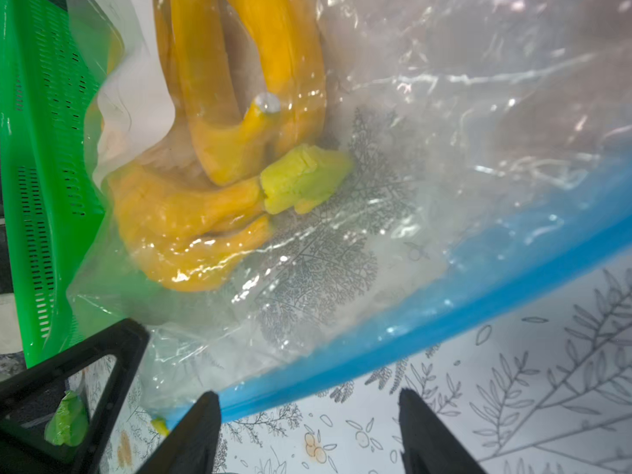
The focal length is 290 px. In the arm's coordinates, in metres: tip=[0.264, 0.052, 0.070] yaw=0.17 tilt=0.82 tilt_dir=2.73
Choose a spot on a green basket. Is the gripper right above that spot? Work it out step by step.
Green basket: at (48, 85)
Spot straight below the gripper: (392, 348)
Error right in the image ≈ -0.264 m
Error up in the image ≈ 0.163 m
Image right, in the arm's axes = (cos(yaw), sin(yaw)) = (cos(0.17), sin(0.17)) = (0.986, 0.169)
Image up, in the arm's axes = (-sin(yaw), cos(yaw)) = (-0.169, 0.986)
Move = error right × image right + error up × image up = -0.264 × (0.986, 0.169) + 0.163 × (-0.169, 0.986) = (-0.288, 0.116) m
Goal = tip + move = (0.264, 0.052) + (-0.288, 0.116) = (-0.024, 0.168) m
Distance to move = √((-0.288)² + 0.116²) = 0.310 m
Lined up (within 0.02 m)? 0.310 ≥ 0.02, so no
